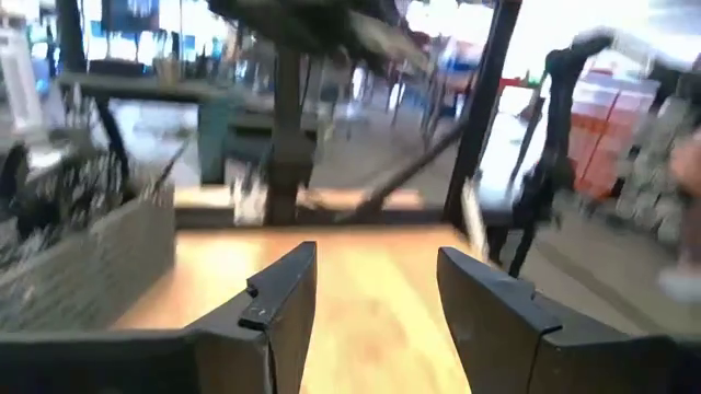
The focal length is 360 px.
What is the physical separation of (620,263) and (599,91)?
66.27 inches

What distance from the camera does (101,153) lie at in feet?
1.42

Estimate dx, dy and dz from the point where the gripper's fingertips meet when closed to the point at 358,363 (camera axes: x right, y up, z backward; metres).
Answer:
(-0.004, -0.167, -0.293)

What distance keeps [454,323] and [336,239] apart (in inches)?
22.03

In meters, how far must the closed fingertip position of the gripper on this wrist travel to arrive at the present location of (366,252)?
0.52

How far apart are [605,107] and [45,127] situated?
401.2 cm

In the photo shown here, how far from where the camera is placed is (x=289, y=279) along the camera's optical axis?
0.265 ft

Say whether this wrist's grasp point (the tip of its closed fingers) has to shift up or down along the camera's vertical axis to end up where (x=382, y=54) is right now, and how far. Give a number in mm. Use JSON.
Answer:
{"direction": "up", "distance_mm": 120}

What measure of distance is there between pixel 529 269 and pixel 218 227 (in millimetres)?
2211

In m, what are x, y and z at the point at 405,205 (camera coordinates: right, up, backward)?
(0.116, -0.010, -0.792)

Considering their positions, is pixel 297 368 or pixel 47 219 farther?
pixel 47 219

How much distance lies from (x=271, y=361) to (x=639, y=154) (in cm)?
394.2

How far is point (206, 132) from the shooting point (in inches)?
42.47

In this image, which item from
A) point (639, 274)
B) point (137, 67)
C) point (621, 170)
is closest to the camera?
point (137, 67)

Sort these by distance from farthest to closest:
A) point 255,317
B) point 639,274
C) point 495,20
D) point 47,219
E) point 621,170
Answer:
point 621,170, point 639,274, point 495,20, point 47,219, point 255,317

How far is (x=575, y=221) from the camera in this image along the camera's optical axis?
321.1 centimetres

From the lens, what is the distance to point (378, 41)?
24.0 cm

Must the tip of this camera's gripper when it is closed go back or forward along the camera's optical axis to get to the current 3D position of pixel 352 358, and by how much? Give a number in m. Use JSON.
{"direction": "forward", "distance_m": 0.298}

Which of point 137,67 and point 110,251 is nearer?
point 110,251

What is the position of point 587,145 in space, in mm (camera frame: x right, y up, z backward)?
(2255, 535, -3390)

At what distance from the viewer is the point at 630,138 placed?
3.12 meters

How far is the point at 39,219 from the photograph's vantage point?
33.3cm

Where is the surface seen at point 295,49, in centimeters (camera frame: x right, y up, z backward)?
(-3.9, 10.1, -23.8)

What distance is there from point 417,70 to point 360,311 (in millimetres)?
340

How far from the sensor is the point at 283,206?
2.113 ft

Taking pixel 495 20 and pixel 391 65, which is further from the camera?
pixel 495 20

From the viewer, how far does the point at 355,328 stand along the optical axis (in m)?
0.45
